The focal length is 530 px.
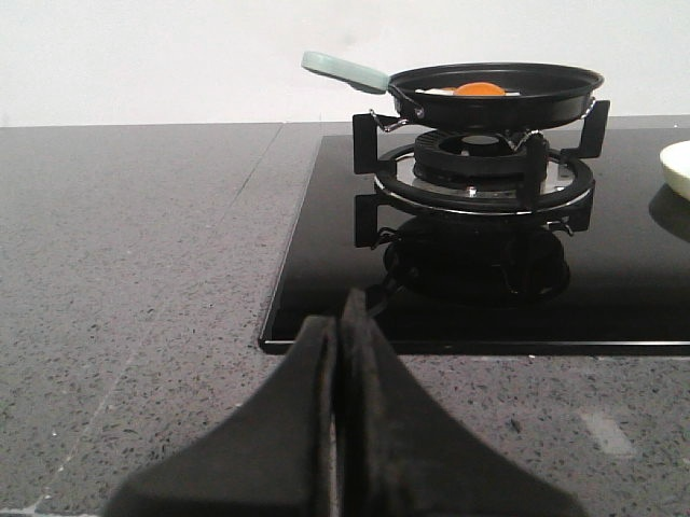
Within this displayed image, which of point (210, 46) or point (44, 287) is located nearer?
point (44, 287)

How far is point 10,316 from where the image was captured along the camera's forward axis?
0.290 metres

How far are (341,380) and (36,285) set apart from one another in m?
0.282

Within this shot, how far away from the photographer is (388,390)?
3.39 inches

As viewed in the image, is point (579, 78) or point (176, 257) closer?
point (176, 257)

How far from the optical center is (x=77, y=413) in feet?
0.724

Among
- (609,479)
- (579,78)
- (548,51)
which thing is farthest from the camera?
(548,51)

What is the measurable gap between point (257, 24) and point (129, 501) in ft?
2.241

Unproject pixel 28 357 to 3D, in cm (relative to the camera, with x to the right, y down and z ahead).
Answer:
(-15.3, 5.9, 25.6)

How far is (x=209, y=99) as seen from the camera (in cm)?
70.6

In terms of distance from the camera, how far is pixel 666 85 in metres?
0.685

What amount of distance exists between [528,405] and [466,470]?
0.170m

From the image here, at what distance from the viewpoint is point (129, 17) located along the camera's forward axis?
2.174 ft

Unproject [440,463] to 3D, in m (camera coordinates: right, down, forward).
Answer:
(0.011, 0.028, 0.064)

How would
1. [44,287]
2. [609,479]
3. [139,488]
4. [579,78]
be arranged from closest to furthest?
[139,488], [609,479], [44,287], [579,78]

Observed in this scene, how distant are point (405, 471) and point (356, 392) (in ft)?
0.111

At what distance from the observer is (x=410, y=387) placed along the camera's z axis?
89 mm

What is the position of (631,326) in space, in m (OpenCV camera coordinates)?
(0.139, 0.045, 0.260)

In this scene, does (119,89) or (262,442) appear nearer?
(262,442)

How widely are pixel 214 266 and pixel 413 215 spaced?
151 mm

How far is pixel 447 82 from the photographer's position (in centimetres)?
49.1

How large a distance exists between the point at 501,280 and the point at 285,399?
0.794 ft

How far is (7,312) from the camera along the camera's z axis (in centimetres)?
29.4
